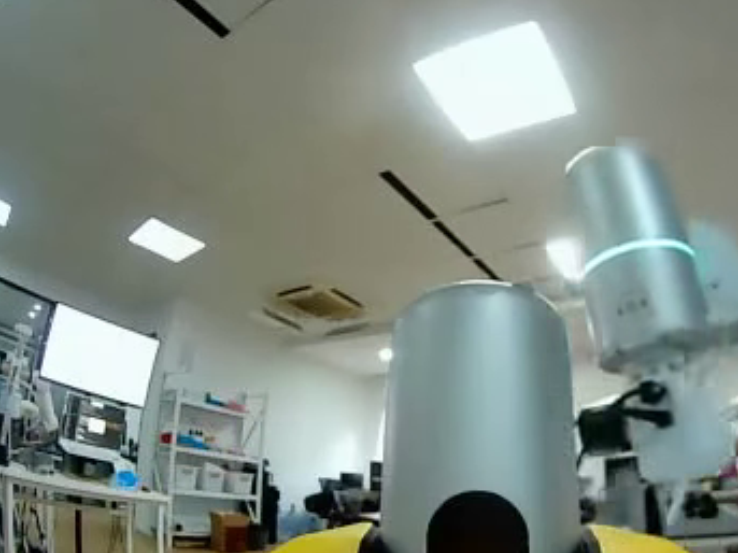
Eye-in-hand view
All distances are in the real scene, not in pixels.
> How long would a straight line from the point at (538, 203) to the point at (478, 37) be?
Somewhere around 1358 mm.
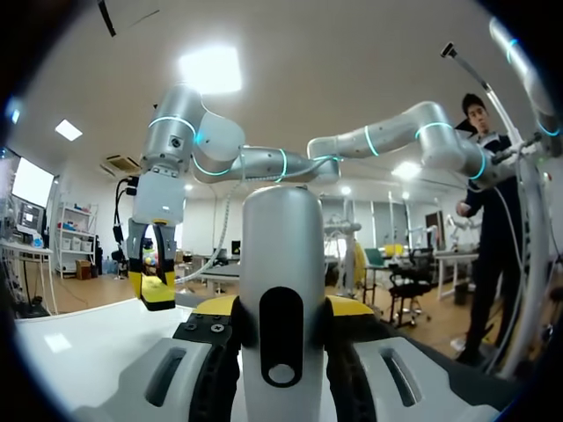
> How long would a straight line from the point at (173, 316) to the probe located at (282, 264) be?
Somewhere around 423 mm.
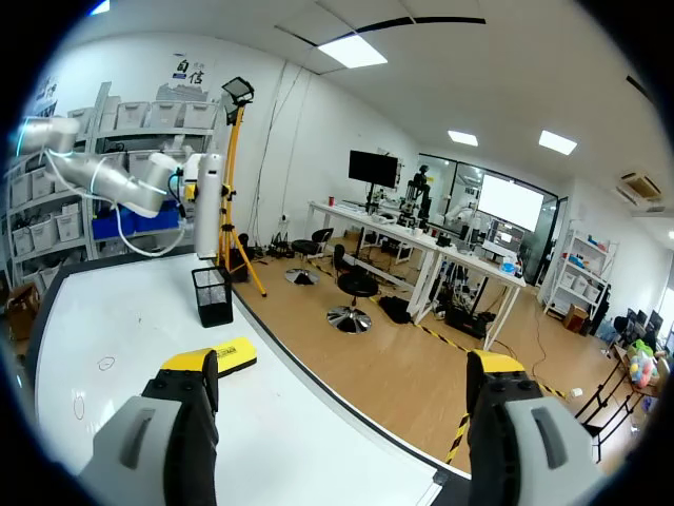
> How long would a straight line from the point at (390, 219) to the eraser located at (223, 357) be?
Somewhere around 2011 mm.
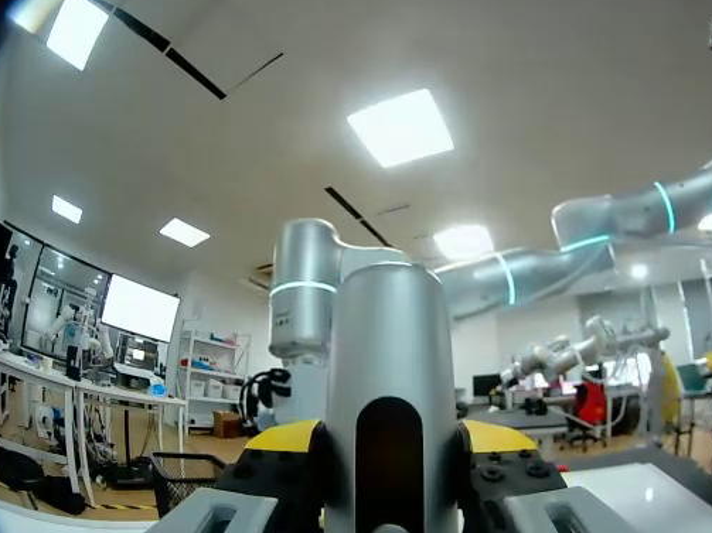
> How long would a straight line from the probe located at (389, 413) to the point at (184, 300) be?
Somewhere around 5088 mm.
